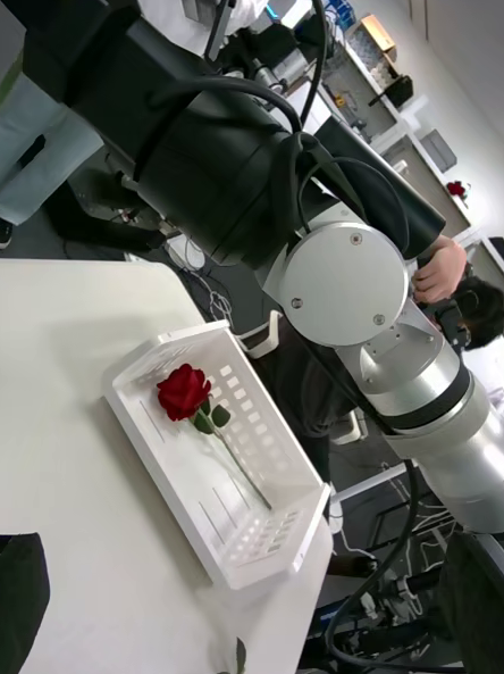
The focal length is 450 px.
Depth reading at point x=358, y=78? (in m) Looks like 4.605 meters.
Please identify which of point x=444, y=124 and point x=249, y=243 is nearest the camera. The nearer one is point x=249, y=243.
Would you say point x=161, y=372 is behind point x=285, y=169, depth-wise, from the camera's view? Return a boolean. true
